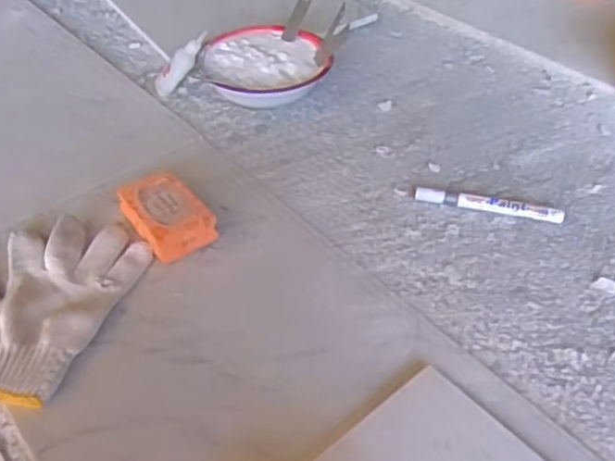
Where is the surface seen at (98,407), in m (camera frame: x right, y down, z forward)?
(-0.157, 0.133, 0.476)

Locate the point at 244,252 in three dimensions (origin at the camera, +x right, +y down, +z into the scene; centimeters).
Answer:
(-5.9, 2.0, 59.2)

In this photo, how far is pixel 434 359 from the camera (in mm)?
503

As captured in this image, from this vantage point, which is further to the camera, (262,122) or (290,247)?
(262,122)

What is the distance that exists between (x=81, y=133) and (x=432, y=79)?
45.5 centimetres

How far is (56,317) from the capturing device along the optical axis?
525mm

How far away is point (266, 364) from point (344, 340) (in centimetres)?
6.7

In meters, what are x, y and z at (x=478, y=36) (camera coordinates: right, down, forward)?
(0.248, -0.281, 0.925)

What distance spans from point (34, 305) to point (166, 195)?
15.6 cm

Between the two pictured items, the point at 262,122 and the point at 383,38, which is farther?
the point at 383,38

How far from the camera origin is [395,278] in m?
0.584

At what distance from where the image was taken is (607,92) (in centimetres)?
81.3

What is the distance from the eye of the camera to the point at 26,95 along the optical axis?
79.8 cm

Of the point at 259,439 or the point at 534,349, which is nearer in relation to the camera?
the point at 259,439

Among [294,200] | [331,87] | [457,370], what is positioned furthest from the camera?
[331,87]

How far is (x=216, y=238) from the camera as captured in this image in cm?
60.0

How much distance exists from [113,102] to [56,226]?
261mm

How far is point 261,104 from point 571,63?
429 mm

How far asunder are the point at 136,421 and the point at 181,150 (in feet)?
1.137

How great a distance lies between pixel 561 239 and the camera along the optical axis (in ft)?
2.040

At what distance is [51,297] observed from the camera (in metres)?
0.540

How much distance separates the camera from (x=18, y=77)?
83.2cm

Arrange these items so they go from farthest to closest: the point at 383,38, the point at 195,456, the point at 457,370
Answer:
the point at 383,38
the point at 457,370
the point at 195,456
